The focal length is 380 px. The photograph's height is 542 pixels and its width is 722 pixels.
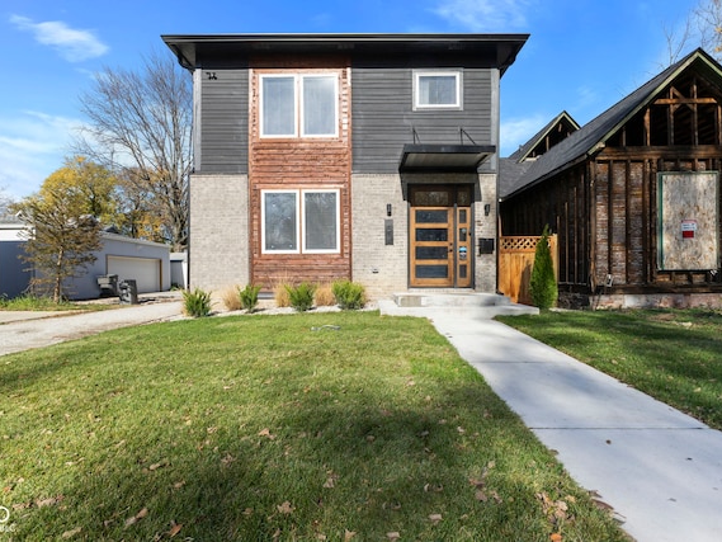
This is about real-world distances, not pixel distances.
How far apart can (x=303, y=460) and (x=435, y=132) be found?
9678mm

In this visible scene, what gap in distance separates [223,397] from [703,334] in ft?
23.8

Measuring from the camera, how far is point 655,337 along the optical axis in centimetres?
589

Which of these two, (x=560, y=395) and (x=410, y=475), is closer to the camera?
(x=410, y=475)

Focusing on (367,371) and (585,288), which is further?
(585,288)

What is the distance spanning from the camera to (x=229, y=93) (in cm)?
1033

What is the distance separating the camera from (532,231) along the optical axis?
1258cm

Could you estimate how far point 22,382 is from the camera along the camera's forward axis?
3826 millimetres

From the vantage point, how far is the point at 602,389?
3.60m

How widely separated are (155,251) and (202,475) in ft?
73.8

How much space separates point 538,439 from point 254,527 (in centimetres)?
187

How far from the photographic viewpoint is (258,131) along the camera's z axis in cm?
1037

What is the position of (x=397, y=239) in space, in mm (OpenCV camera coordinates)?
(998, -862, 10292)

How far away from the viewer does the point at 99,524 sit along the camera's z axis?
175 cm

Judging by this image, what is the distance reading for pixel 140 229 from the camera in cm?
3200

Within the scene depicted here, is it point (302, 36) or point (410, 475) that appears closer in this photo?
point (410, 475)

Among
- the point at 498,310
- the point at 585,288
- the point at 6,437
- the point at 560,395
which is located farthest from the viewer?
the point at 585,288

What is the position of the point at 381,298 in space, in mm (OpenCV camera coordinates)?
(553, 759, 10341)

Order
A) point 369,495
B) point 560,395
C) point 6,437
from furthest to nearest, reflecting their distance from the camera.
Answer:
point 560,395, point 6,437, point 369,495

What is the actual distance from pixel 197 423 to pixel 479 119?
1010 centimetres

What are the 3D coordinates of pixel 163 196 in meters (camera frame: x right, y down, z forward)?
(-15.03, -5.69, 28.89)

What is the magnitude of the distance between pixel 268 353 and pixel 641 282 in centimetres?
931

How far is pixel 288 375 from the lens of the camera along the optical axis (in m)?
3.87
